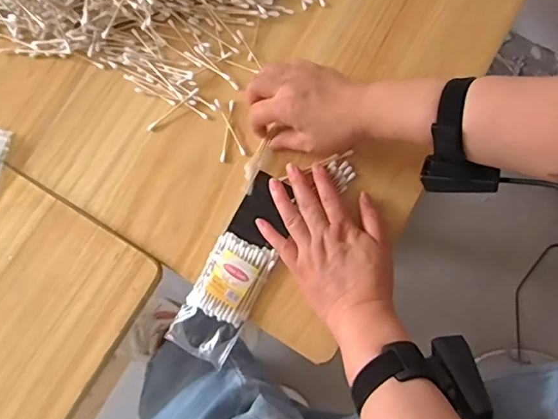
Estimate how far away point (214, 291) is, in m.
0.475
